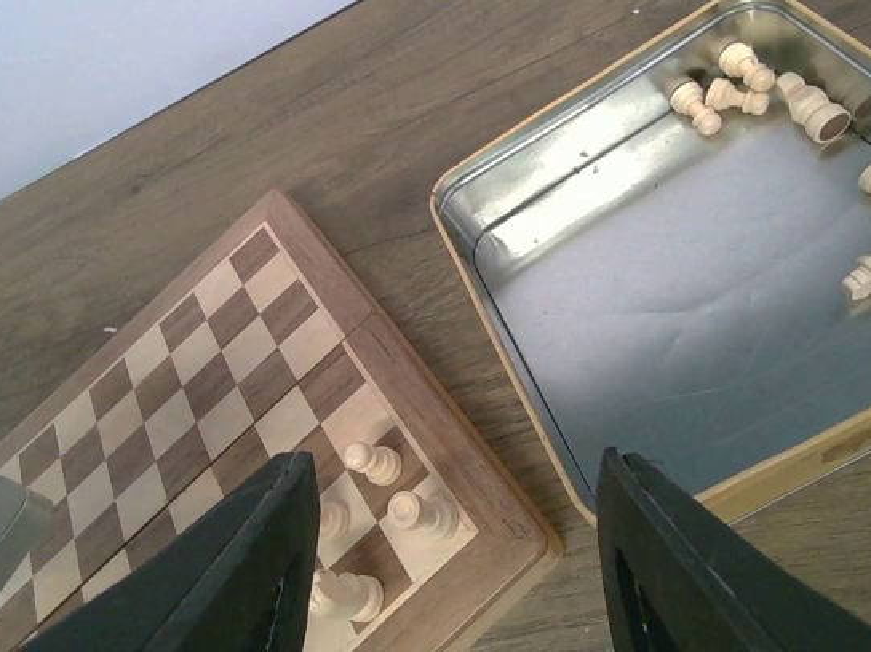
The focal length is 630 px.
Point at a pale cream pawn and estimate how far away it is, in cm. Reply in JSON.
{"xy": [689, 96], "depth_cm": 31.0}
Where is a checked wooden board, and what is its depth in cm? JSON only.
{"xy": [262, 355], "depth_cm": 34.2}
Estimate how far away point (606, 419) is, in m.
0.27
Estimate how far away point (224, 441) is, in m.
0.33
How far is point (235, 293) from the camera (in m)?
0.38
